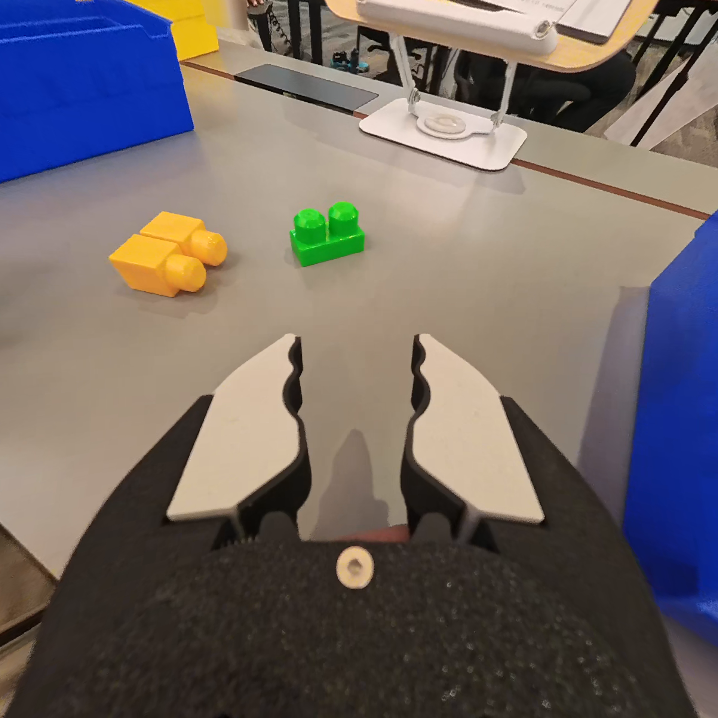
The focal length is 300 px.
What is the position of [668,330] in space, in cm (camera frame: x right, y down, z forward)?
(22.5, -2.1, 21.9)

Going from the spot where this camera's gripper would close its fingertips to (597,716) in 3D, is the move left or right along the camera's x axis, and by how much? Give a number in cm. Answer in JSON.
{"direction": "right", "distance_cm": 2.9}

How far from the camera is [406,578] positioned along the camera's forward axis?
48 millimetres

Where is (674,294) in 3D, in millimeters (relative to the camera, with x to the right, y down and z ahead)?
(247, -50, 237)

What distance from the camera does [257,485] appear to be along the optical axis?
65mm

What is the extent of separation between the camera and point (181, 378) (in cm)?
20.9

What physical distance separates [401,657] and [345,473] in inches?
5.65

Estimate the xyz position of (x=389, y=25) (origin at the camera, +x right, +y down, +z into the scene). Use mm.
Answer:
(34, -369, 334)

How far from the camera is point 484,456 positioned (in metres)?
0.072

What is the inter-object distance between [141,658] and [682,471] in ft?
0.708

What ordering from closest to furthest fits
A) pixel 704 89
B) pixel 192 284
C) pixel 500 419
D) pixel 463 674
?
pixel 463 674 < pixel 500 419 < pixel 192 284 < pixel 704 89

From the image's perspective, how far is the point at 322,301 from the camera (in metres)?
0.256

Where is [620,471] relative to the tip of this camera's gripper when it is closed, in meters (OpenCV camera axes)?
(0.165, 0.080, 0.046)

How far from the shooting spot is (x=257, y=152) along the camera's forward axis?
395 mm

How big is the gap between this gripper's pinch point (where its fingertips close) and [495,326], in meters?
0.158

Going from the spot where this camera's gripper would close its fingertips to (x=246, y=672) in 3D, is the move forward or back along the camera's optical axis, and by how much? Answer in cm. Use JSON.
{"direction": "back", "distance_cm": 10.5}

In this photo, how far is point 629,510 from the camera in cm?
17.1

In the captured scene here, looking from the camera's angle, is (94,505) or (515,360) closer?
(94,505)

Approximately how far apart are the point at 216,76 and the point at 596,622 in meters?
0.798

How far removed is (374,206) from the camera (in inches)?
13.44

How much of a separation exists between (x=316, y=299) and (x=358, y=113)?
0.418 metres

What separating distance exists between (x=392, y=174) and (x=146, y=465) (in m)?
0.418

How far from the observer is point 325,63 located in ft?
9.337

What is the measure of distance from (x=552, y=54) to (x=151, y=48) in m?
0.424

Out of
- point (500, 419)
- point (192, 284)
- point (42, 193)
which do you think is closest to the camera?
point (500, 419)

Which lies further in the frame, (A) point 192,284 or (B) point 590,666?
(A) point 192,284

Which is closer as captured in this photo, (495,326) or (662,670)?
(662,670)
